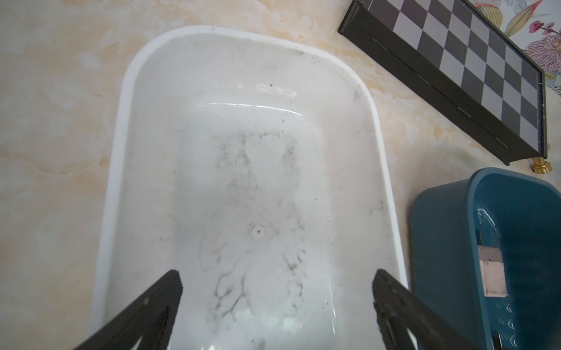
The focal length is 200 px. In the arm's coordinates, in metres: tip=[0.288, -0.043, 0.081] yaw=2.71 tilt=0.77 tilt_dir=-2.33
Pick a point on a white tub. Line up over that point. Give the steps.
White tub: at (121, 152)
Spot straight below the gripper: (252, 258)
Offset right in the picture: about -0.076 m
Offset up in the picture: about 0.057 m
Picture right, in the arm's axes = (cos(yaw), sin(yaw)) = (cos(2.71), sin(2.71)) = (-0.908, 0.418)
Picture up, in the arm's axes = (-sin(yaw), cos(yaw)) = (-0.418, -0.908)
Move = offset right * picture right + offset up * picture up = -0.076 * (-0.908, 0.418) + 0.057 * (-0.418, -0.908) = (0.045, -0.084) m
Goal = tip + move = (0.288, -0.043) + (0.045, -0.084) = (0.333, -0.127) m
Distance to move = sqrt(0.045^2 + (-0.084)^2) = 0.095 m
Lined up already (within 0.02 m)? 0.095 >= 0.02, so no
